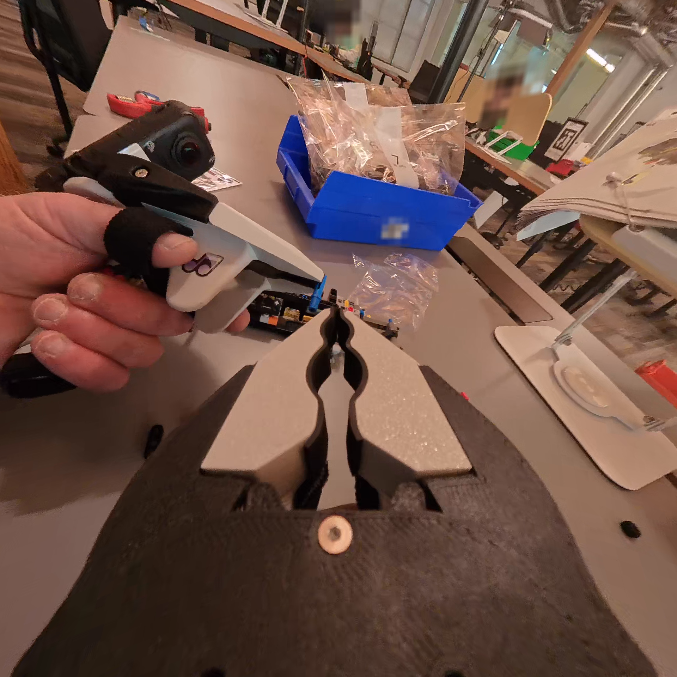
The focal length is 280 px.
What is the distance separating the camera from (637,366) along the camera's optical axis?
2.181 m

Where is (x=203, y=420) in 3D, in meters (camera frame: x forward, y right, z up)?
(0.075, -0.036, -0.022)

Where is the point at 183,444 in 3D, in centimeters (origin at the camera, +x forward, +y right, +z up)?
(6.9, -3.8, -2.6)

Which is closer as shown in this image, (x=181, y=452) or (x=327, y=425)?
(x=181, y=452)

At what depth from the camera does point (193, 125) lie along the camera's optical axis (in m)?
0.202

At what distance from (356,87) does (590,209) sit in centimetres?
37.7

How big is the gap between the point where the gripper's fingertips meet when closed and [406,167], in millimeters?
382

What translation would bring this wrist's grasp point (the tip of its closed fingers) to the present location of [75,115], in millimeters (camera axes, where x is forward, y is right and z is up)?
(1755, -1764, 1486)

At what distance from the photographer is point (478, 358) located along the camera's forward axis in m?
0.363

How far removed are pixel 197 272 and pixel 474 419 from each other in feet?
0.465

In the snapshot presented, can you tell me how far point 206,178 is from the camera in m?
0.448

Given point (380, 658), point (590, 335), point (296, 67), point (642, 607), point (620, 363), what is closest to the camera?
point (380, 658)

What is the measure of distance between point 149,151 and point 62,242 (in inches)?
3.72

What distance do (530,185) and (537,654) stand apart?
1.983 meters

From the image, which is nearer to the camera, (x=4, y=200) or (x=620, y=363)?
(x=4, y=200)

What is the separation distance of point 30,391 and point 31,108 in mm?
3024

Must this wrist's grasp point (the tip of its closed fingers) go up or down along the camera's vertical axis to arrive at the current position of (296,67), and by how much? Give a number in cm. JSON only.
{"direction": "up", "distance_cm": 146.1}

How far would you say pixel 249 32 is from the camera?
51.23 inches

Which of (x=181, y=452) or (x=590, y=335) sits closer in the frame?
(x=181, y=452)

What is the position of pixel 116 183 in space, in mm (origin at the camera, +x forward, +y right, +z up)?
(144, -112, 78)

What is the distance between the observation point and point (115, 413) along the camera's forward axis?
19.6 cm

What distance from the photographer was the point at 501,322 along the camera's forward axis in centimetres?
44.2

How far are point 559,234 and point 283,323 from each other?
4732 mm

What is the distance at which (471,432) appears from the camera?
2.86 inches

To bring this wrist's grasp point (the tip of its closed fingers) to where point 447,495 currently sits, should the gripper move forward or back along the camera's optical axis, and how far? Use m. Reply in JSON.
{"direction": "back", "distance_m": 0.093}

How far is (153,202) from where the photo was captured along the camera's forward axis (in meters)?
0.147

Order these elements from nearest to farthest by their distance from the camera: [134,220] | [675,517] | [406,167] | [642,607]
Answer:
[134,220] → [642,607] → [675,517] → [406,167]
